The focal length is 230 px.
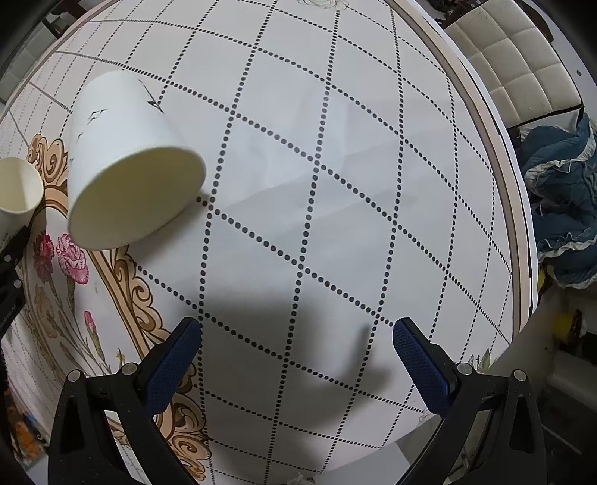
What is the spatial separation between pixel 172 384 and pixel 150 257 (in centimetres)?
8.2

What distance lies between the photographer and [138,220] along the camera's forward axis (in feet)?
0.32

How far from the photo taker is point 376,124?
0.437 ft

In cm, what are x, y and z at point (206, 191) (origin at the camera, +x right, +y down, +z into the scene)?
(-5.3, -3.6, 12.5)

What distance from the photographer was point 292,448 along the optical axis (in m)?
0.15

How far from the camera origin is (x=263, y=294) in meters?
0.14

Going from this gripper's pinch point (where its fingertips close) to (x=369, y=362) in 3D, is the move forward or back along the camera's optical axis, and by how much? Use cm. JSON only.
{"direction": "forward", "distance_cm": 2.0}

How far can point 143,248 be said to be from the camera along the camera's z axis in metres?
0.12

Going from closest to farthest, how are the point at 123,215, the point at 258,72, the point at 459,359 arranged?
1. the point at 123,215
2. the point at 258,72
3. the point at 459,359

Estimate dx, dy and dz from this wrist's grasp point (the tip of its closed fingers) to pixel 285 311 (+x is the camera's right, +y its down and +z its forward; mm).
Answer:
(-8, -1, 8)

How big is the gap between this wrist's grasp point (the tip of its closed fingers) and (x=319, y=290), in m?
0.02

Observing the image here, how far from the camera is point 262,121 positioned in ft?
0.41

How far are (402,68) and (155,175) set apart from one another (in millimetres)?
199

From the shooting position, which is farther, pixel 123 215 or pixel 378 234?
pixel 378 234

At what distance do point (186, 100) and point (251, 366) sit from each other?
0.18m

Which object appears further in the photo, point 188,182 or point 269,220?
point 269,220

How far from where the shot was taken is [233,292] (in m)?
0.13

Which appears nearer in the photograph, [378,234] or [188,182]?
[188,182]

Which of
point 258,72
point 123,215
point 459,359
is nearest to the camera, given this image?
point 123,215

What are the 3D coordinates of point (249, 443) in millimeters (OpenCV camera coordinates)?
(-41, 163, 145)

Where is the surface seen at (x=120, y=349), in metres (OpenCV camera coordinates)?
(-0.133, 0.072, 0.125)

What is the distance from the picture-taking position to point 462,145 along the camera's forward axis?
0.14 meters

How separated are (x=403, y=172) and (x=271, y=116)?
0.310 ft

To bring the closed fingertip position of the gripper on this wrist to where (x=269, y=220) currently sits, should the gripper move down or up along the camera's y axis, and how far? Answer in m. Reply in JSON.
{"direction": "up", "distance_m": 0.055}

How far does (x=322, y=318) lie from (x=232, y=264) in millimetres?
64

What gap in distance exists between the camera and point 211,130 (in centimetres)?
12.1
